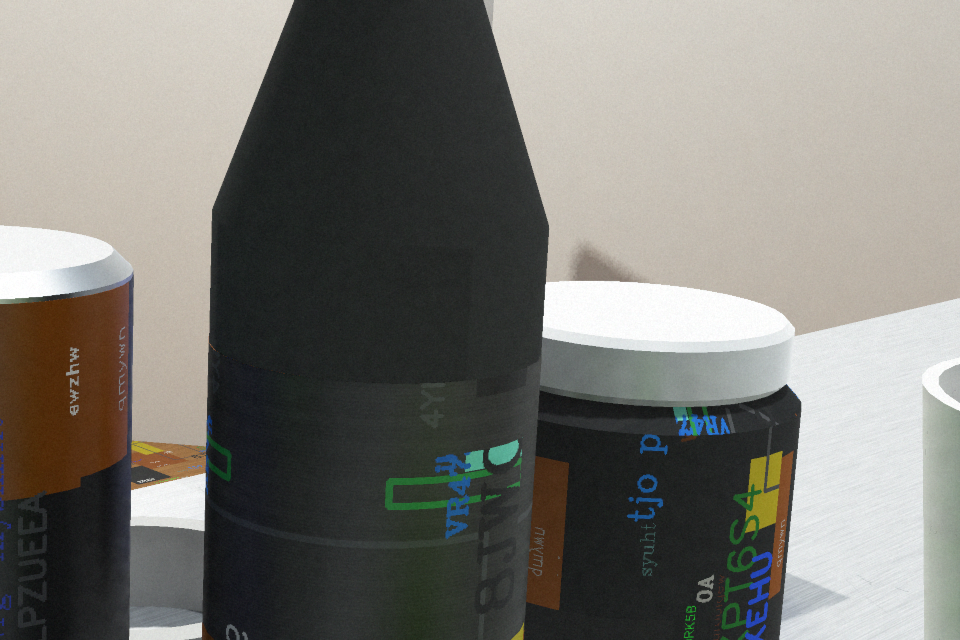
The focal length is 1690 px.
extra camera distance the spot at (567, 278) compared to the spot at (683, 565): 291.2 centimeters
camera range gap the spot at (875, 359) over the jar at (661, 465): 48.2 centimeters
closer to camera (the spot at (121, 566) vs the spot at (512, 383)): the spot at (512, 383)
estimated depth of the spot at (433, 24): 27.8 centimeters
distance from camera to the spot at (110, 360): 33.2 centimeters
